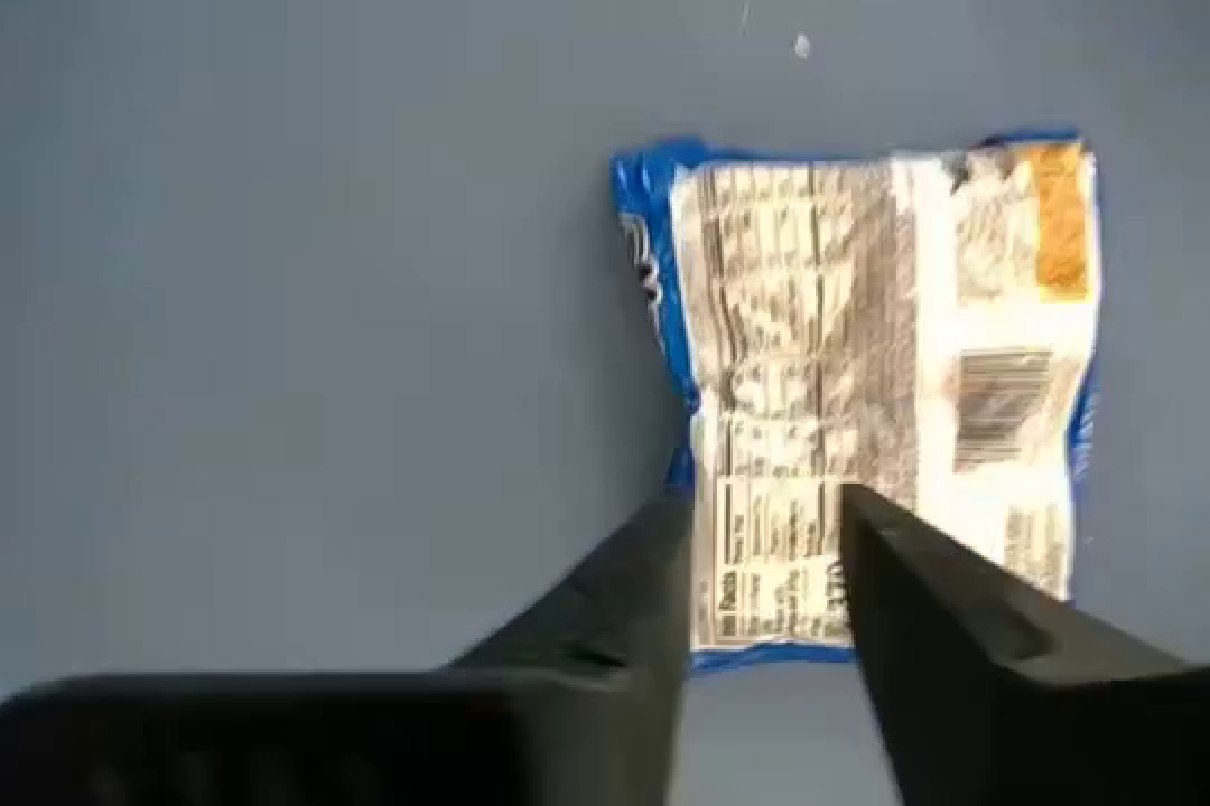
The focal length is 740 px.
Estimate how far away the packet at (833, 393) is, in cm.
17.8
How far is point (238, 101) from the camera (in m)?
0.172
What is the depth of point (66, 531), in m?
0.177
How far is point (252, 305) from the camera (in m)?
0.177
